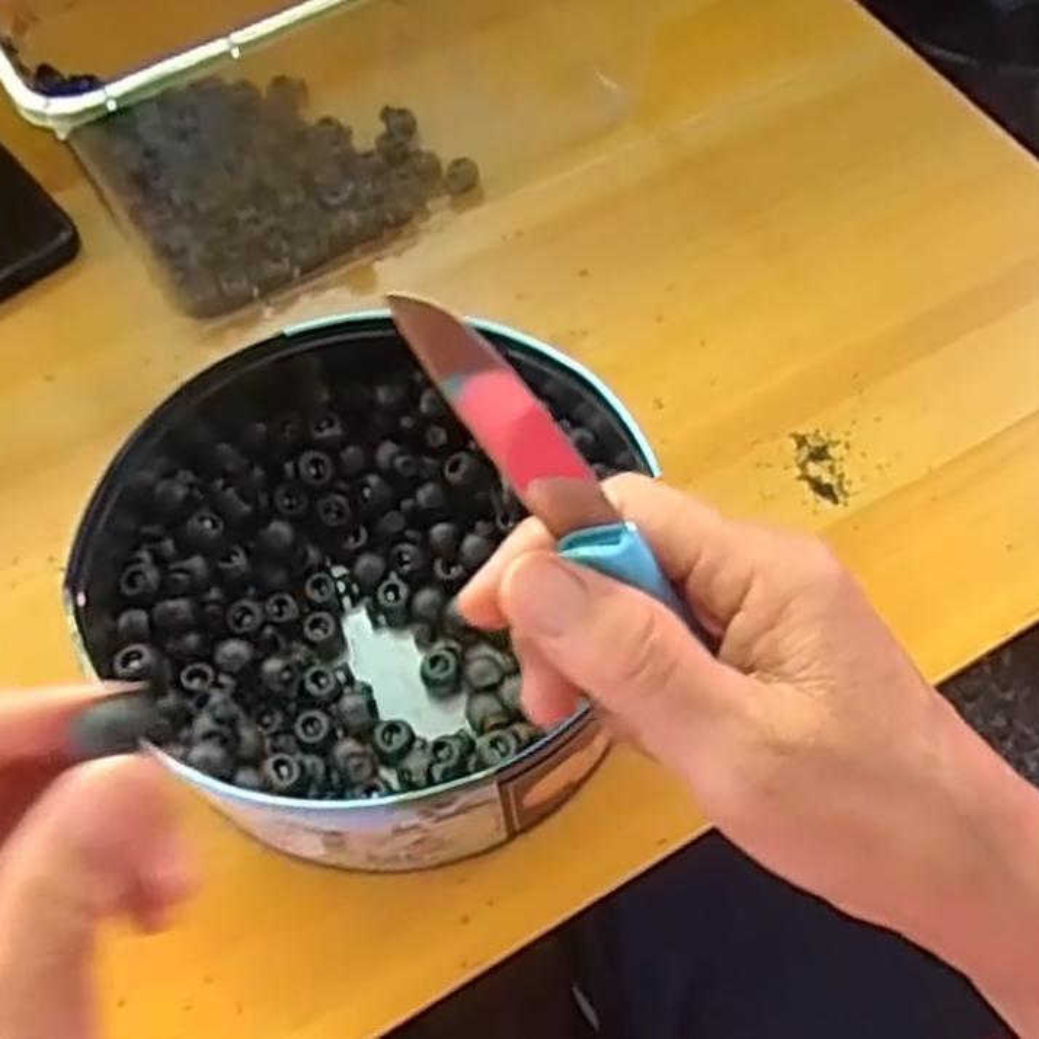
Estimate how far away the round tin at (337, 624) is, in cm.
39.0
